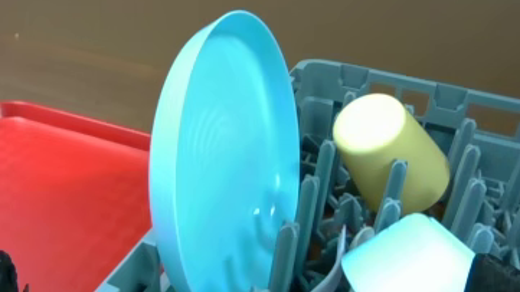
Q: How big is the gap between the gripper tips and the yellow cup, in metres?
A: 0.258
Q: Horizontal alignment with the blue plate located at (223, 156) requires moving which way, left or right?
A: left
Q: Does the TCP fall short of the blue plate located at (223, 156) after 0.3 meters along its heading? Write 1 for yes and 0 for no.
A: 0
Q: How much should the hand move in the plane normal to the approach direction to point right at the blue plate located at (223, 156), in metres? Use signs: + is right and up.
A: -0.012, -0.085
